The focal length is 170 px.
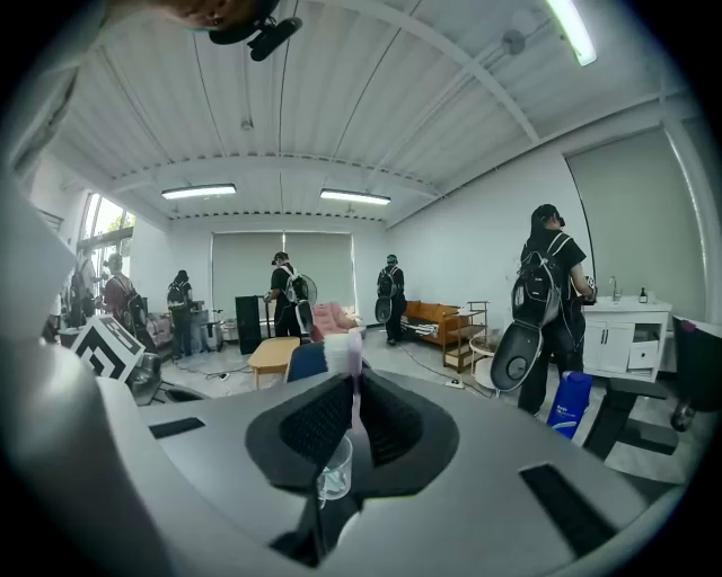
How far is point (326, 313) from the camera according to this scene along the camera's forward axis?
2935 mm

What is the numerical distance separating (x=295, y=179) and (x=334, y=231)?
178.8 centimetres

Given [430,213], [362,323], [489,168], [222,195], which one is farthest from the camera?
[362,323]

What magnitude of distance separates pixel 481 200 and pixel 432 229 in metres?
1.132

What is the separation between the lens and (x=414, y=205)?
11.227 feet

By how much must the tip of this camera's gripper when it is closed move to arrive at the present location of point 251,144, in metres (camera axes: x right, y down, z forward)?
(-1.310, -1.768, 1.422)

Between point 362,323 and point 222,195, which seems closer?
point 222,195

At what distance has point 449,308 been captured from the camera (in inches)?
109.05

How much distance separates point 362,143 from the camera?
180.5 cm

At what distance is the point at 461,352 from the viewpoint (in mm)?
2077

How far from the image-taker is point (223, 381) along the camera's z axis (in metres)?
1.640

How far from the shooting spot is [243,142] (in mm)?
1454

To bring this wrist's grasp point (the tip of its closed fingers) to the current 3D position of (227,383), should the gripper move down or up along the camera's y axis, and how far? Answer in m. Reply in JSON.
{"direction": "down", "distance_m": 1.157}

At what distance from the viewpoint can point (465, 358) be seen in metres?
1.759

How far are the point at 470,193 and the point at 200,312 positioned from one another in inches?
213.09

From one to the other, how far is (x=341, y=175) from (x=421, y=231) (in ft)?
6.988

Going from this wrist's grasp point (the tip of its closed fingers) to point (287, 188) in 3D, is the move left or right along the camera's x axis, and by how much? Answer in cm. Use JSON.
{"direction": "left", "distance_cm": 126.8}

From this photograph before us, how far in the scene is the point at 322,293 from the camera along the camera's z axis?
13.388 feet

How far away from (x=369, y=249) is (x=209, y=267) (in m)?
3.914

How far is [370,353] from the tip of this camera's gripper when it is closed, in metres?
2.783

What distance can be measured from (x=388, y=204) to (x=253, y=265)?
3.373 metres

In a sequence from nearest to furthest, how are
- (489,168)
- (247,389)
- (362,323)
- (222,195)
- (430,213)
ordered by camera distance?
(247,389) → (489,168) → (222,195) → (430,213) → (362,323)

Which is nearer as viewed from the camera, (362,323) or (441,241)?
(441,241)

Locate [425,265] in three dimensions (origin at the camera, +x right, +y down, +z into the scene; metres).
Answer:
(1.424, -0.411, 3.476)

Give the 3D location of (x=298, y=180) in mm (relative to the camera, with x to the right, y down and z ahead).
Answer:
(-1000, -1725, 2496)

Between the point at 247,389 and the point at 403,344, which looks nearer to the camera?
the point at 247,389

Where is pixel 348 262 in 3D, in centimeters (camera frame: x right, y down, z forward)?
(-27.4, -58.1, 431.9)
